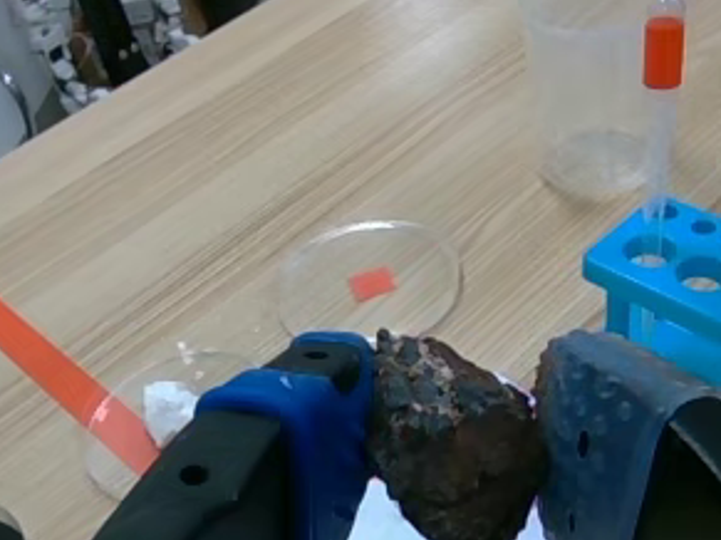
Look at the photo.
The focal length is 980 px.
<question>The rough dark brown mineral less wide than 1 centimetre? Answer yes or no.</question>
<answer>no</answer>
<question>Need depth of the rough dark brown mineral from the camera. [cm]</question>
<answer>14.0 centimetres</answer>
